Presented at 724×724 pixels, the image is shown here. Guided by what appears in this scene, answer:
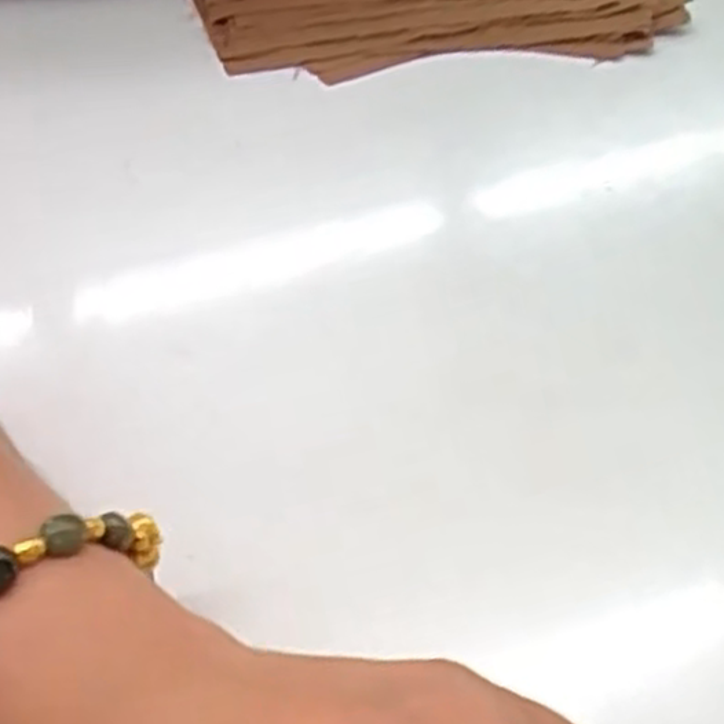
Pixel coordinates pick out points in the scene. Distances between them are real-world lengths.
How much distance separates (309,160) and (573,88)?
13.7cm

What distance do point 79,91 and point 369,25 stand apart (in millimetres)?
148

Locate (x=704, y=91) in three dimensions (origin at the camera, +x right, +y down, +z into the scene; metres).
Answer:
(0.173, -0.137, 0.468)

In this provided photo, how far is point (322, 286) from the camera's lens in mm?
496

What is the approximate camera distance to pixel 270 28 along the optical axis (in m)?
0.468

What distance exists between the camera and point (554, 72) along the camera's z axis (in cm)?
46.7

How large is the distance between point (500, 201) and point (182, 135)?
0.525 ft

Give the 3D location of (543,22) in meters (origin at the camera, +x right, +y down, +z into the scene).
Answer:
(0.095, -0.177, 0.480)

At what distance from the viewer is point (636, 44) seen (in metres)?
0.475

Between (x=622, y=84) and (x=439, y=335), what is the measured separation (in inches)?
6.25

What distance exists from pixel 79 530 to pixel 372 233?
28.0cm

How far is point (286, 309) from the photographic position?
1.642 feet

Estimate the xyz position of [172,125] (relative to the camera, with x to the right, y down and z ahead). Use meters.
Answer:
(-0.091, -0.114, 0.452)

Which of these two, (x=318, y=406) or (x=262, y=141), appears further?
(x=318, y=406)

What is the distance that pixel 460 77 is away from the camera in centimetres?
46.7

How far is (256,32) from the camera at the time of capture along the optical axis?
18.41 inches

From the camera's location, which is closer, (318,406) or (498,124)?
(498,124)

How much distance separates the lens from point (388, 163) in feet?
1.513

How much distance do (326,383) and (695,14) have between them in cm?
28.6

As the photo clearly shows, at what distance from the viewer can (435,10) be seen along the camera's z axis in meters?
0.478

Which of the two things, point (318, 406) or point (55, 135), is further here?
point (318, 406)
